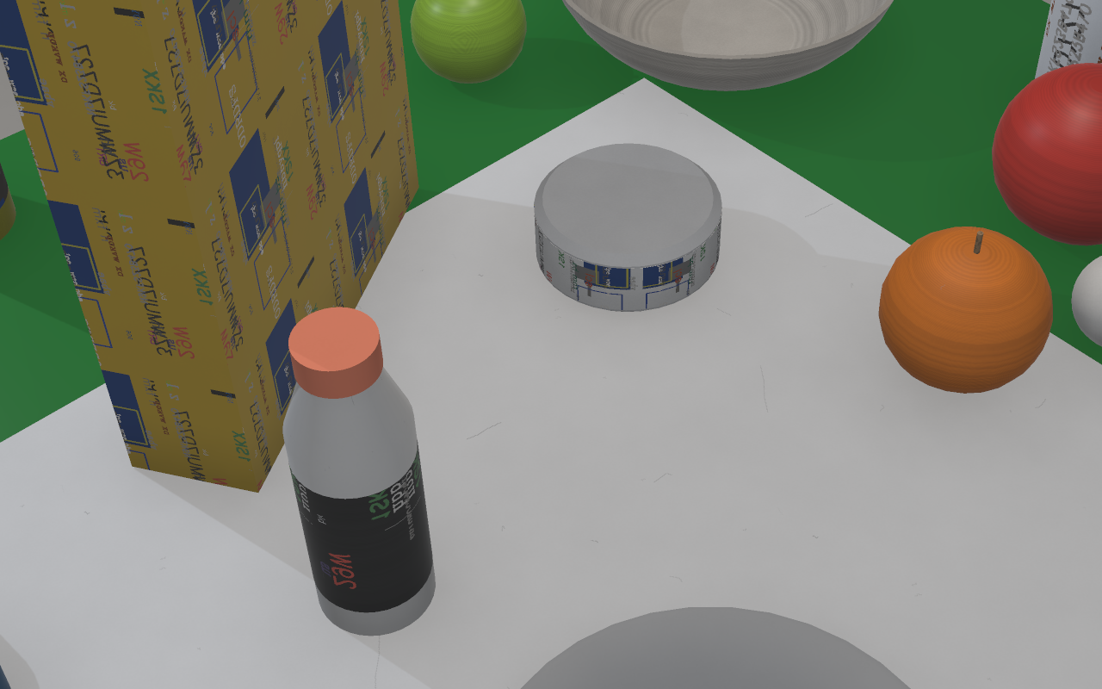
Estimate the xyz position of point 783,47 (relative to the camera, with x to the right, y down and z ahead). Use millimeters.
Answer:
(123, -157, 882)

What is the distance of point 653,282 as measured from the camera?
2.406 ft

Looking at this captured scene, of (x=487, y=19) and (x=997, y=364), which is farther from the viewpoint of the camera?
(x=487, y=19)

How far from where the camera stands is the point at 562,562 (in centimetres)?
65.2

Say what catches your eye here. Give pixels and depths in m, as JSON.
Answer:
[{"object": "bottle", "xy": [357, 476], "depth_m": 0.565}]

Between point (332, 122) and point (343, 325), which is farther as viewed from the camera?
point (332, 122)

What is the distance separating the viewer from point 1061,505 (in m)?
0.66

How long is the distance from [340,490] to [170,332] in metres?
0.10

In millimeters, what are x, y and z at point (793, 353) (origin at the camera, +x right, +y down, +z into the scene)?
(106, 4, 728)

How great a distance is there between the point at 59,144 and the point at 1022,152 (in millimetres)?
411

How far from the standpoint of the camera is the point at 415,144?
2.756ft

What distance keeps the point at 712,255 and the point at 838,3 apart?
0.21 meters

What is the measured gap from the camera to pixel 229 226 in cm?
60.7

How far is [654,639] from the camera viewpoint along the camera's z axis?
1.995ft

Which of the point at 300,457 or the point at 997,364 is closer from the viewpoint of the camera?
the point at 300,457

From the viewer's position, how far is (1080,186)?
2.372 feet

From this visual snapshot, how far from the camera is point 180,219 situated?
0.58m

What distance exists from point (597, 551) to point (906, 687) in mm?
132
